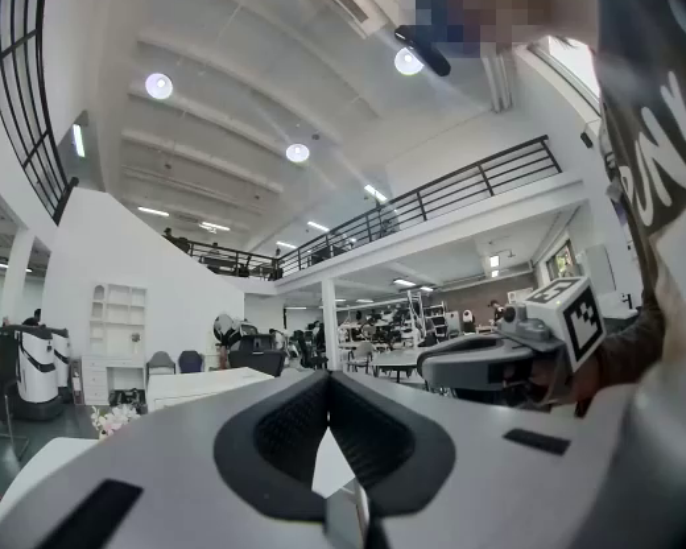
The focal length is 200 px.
* **farther object (pixel (403, 238) | pixel (306, 280)):** pixel (306, 280)
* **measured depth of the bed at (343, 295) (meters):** Bed not found.
